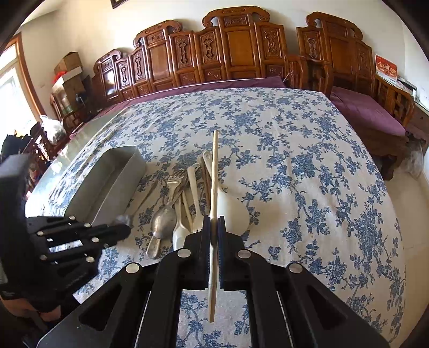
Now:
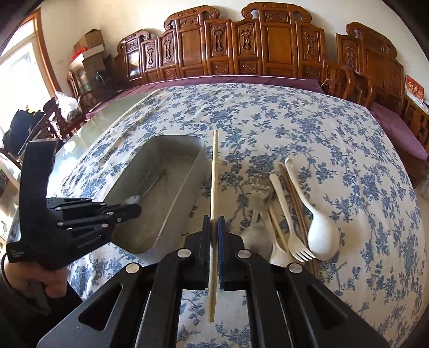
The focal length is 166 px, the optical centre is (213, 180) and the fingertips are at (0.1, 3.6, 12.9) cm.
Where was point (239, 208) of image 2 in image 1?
[161, 196]
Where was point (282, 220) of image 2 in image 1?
[192, 203]
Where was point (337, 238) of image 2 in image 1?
[242, 217]
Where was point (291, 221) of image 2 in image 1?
[198, 203]
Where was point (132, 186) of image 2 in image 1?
[93, 192]
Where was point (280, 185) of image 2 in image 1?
[194, 175]
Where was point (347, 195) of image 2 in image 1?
[270, 175]
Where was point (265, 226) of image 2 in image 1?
[174, 208]
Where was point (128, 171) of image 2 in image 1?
[87, 181]
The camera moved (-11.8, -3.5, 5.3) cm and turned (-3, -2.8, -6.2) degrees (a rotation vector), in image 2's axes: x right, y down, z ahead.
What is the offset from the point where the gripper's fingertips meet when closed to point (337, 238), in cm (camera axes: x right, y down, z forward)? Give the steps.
Match in image 1: (242, 217)
Lens distortion: too large to triangulate
Estimated depth ≈ 15.9 cm
Right of the camera ≈ 16.0 cm
Down from the camera ≈ 7.5 cm
From the fingertips = (right, down, depth) − fingertips = (16.0, 7.5, 15.9) − (0.1, 3.6, 12.9) = (15.9, 3.9, 3.0) cm
If I closed now, would that point be between the fingertips? no
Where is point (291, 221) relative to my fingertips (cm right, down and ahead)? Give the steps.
Match in image 1: (198, 203)
Lens distortion: too large to triangulate
Estimated depth ≈ 19.9 cm
Right of the camera ≈ 10.4 cm
Down from the camera ≈ 5.5 cm
From the fingertips = (right, down, depth) − fingertips = (10.4, 5.5, 19.9) − (0.1, 3.6, 12.9) = (10.3, 1.9, 7.0) cm
If I closed now, would that point be between the fingertips? no
